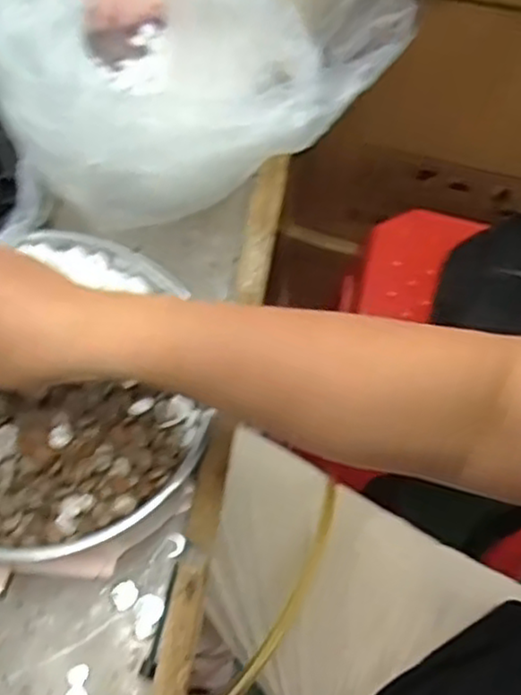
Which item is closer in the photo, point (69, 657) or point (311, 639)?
point (69, 657)

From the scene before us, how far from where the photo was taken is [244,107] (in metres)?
0.523

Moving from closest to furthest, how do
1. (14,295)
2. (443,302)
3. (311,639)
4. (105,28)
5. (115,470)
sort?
(14,295), (115,470), (311,639), (105,28), (443,302)

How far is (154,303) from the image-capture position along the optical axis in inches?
14.33

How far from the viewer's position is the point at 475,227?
83.5cm

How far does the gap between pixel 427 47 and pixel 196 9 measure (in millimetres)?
301

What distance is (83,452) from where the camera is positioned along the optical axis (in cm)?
39.8

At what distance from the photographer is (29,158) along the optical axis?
1.614 feet

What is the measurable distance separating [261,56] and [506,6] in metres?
0.290

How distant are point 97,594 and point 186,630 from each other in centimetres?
6.3

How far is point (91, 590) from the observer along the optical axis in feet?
1.299

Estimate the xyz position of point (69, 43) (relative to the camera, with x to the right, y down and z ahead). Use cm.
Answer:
(-12.5, -18.8, 48.6)

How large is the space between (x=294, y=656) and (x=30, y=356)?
0.293 meters

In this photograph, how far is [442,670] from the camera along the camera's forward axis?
41.4cm

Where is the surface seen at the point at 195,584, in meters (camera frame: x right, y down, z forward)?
(-0.037, 0.135, 0.384)

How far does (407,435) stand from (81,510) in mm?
184

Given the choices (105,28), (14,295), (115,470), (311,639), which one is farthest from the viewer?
(105,28)

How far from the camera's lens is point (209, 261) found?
1.827 ft

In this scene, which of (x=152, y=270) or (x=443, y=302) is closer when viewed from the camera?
(x=152, y=270)

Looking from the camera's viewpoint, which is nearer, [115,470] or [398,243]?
[115,470]

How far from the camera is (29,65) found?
0.470 metres

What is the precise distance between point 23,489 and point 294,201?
0.682 metres

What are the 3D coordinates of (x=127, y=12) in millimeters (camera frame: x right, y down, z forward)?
(-117, -272, 653)
